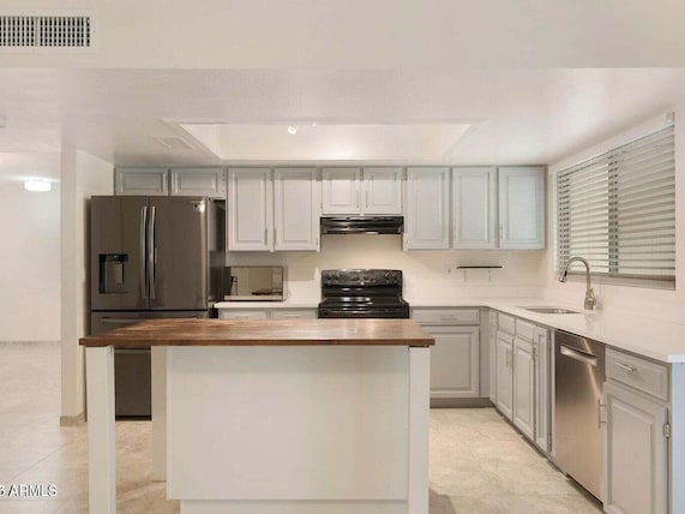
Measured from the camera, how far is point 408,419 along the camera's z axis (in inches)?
92.9

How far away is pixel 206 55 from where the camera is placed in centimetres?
233

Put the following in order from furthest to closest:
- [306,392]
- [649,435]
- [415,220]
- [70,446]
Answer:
[415,220] > [70,446] > [306,392] > [649,435]

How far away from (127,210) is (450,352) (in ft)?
9.74

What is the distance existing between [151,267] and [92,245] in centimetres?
52

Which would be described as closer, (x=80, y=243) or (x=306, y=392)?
(x=306, y=392)

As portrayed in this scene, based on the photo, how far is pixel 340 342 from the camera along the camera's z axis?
2216 mm

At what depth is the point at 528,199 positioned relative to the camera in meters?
4.62

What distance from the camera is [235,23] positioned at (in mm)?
2333

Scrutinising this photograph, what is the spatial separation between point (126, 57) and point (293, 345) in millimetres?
1510

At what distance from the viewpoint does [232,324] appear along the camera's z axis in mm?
2727

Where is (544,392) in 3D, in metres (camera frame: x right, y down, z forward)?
(1.28, 0.86, 3.18)

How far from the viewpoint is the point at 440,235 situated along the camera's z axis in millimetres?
4627

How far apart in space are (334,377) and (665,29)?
222 cm

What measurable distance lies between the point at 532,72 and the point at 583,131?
126cm

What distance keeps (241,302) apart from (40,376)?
9.54ft

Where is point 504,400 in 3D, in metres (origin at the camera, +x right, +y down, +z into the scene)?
(1.28, 1.13, 3.96)

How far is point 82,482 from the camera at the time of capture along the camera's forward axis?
3.02 metres

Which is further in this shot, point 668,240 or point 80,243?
point 80,243

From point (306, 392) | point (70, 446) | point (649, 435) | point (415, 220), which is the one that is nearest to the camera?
point (649, 435)

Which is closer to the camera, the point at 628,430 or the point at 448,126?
the point at 628,430

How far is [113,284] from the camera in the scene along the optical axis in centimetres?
422

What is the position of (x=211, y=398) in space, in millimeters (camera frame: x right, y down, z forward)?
(-639, 690, 2489)
